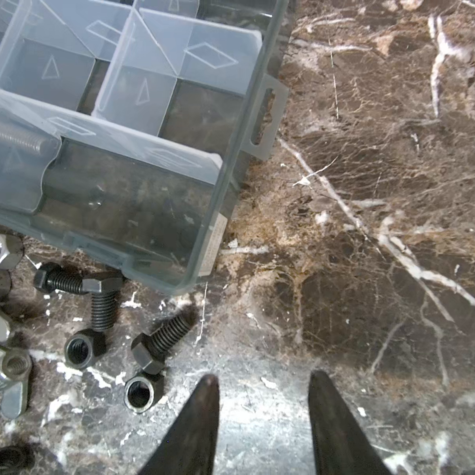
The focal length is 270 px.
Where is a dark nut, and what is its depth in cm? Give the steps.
Pixel: (87, 343)
Edge pixels: (72, 335), (95, 360)
Apparent size = sqrt((95 - 72)**2 + (360 - 335)**2) = 34 px
Actual size ~ 2.2 cm
Depth = focal length * actual size / apparent size = 270 * 2.2 / 34 = 17.5 cm
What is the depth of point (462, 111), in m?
0.18
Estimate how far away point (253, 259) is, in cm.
18.0
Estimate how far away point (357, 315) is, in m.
0.17
